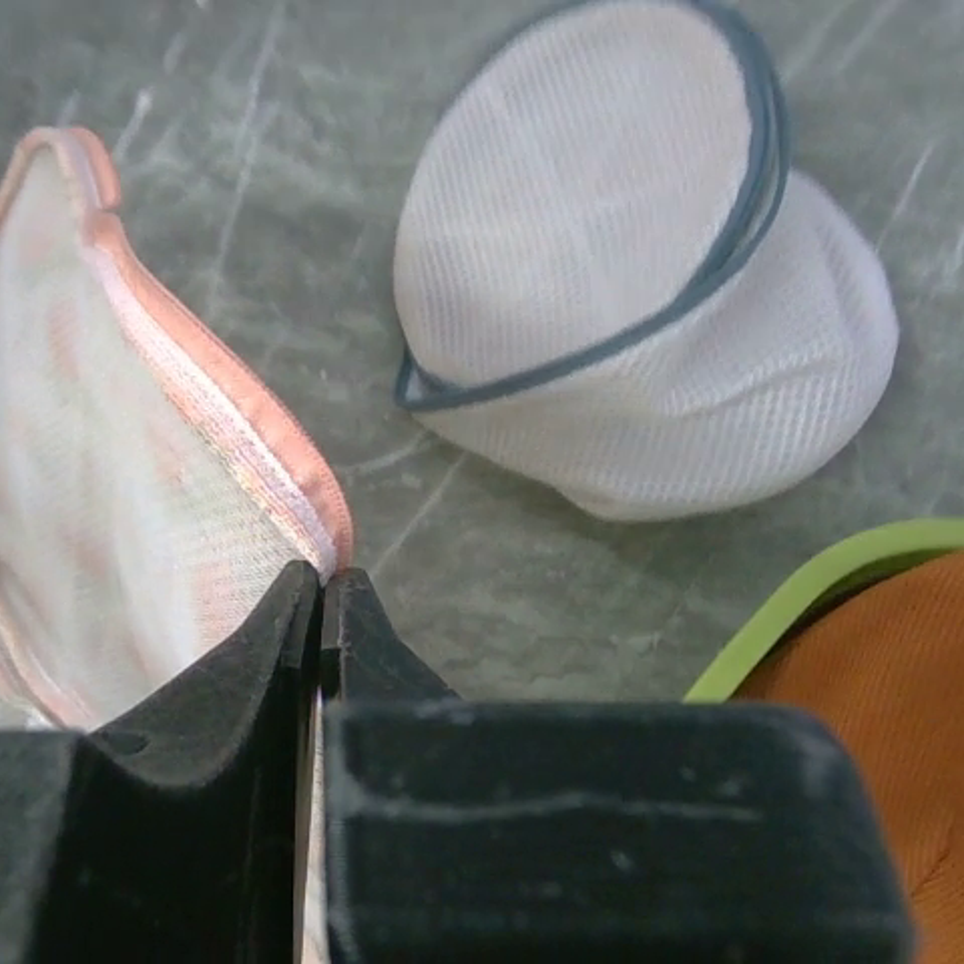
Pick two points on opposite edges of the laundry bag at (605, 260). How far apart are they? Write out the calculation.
Physical size ≈ 18.3 cm
Edges: (394, 260), (876, 260)
Apparent size = 876 - 394 = 482 px
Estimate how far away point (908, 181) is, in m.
0.365
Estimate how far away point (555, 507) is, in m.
0.338
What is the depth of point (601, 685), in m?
0.313
